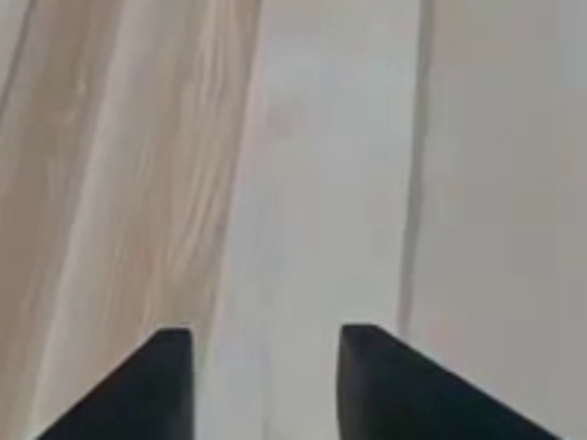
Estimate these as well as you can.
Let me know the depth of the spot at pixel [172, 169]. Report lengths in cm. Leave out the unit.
25.2
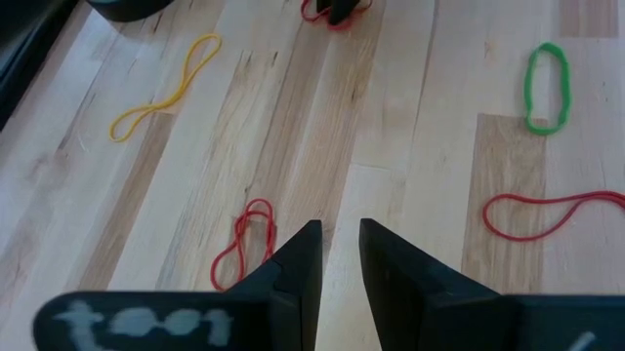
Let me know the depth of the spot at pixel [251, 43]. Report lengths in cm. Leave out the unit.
31.7
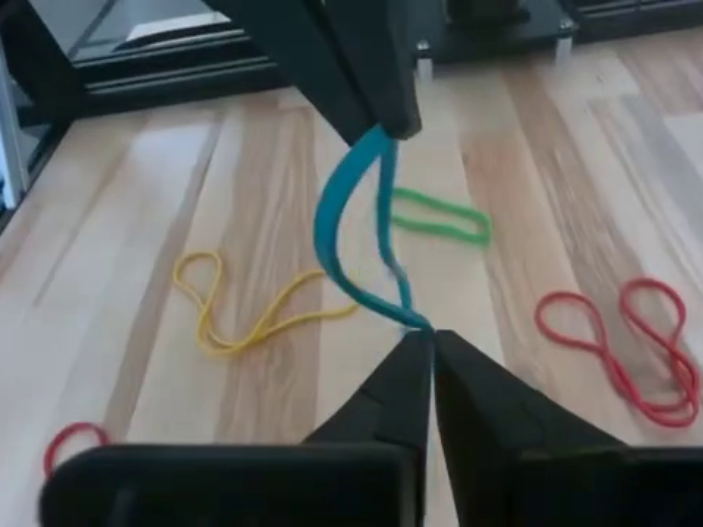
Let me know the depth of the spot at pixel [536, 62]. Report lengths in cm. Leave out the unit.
36.1
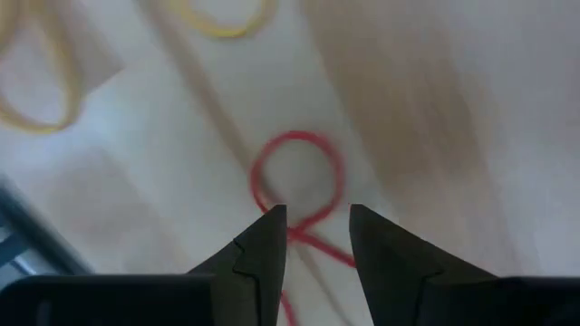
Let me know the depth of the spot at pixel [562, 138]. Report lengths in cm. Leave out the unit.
9.8
